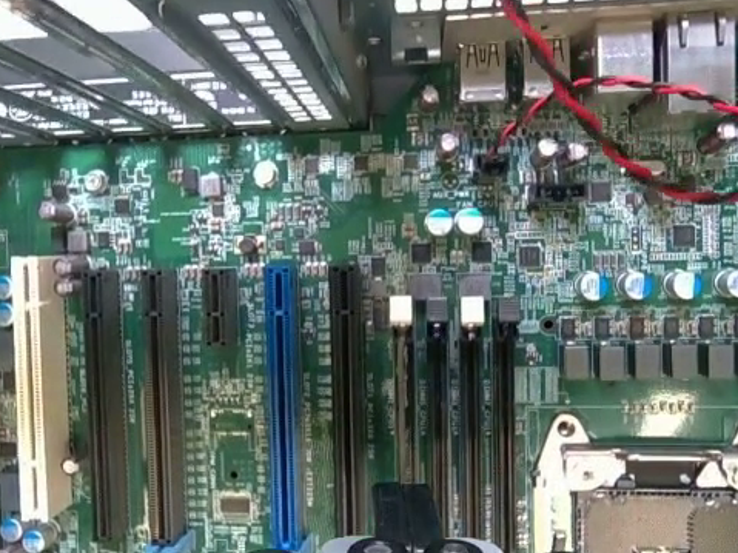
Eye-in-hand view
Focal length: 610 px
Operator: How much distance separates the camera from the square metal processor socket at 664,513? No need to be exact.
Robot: Somewhere near 188mm.
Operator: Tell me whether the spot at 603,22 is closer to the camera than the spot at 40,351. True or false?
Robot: True
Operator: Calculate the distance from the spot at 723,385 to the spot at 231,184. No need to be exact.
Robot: Looks like 167mm.
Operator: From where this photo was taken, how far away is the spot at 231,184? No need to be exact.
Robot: Somewhere near 199mm.
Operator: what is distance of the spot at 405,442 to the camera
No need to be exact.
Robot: Close to 195mm.
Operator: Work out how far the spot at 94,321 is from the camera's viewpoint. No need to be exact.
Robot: Approximately 194mm.
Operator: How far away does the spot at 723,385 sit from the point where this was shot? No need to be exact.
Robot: 187mm, roughly.
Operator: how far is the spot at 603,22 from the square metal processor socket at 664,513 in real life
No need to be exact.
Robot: Somewhere around 146mm.
